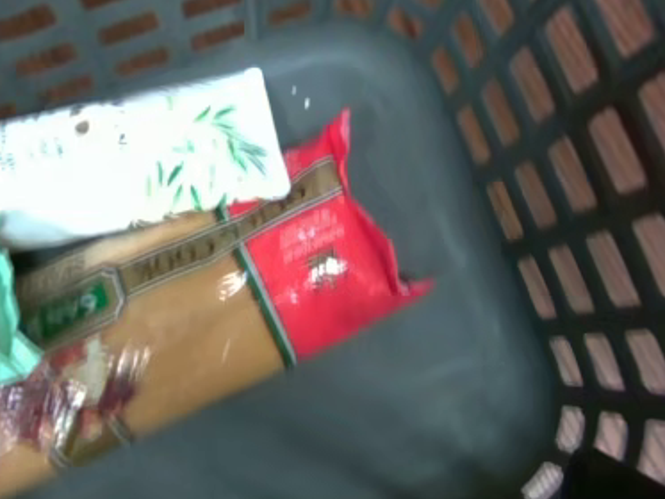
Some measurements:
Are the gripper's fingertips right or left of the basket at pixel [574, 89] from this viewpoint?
left
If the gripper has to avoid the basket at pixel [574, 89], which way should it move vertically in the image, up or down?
down
